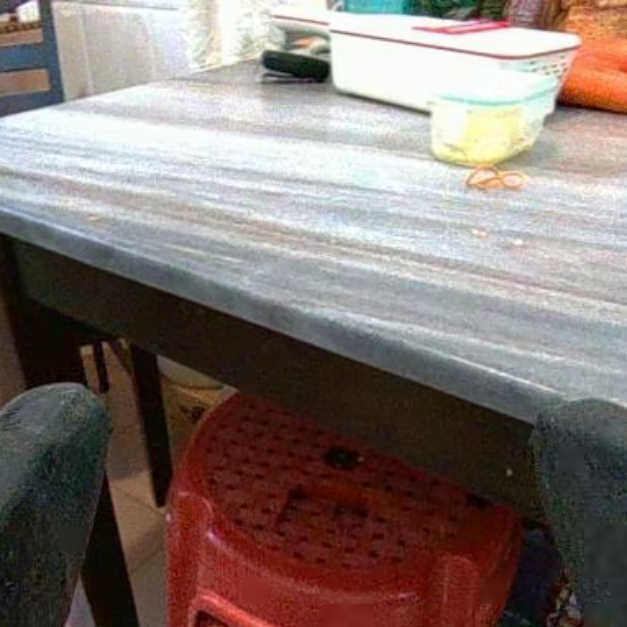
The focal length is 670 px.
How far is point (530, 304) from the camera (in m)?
0.272
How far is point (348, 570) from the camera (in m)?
0.484
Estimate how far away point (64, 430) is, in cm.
8.1
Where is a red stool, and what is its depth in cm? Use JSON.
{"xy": [340, 565], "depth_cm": 48.7}
